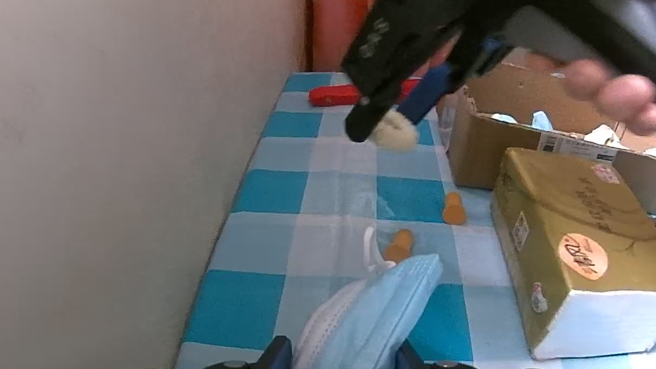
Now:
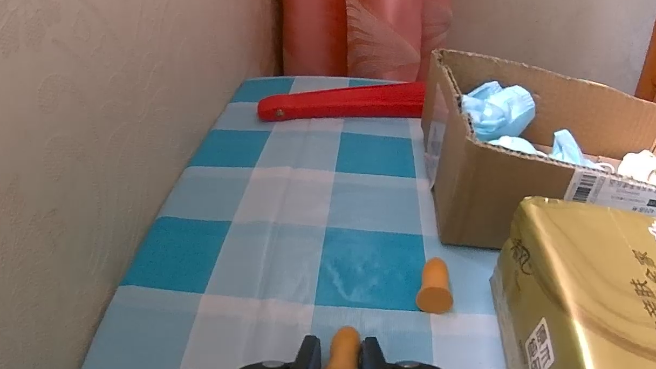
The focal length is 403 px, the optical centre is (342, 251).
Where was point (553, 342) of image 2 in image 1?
[528, 221]
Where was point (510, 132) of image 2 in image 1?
[501, 111]
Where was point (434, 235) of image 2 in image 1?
[450, 180]
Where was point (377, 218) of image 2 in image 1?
[410, 169]
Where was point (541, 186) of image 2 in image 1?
[520, 143]
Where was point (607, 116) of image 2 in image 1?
[576, 101]
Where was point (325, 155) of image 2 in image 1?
hidden
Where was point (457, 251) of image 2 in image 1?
[466, 189]
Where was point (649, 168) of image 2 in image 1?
[605, 137]
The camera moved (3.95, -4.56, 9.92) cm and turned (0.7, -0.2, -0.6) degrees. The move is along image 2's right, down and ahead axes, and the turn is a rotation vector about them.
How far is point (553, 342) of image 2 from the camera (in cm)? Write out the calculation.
Match in image 1: (528, 221)
Lens distortion: too large to triangulate
Depth ≈ 12.3 cm
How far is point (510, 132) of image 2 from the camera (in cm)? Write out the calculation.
Match in image 1: (501, 111)
Lens distortion: too large to triangulate
Depth ≈ 24.5 cm
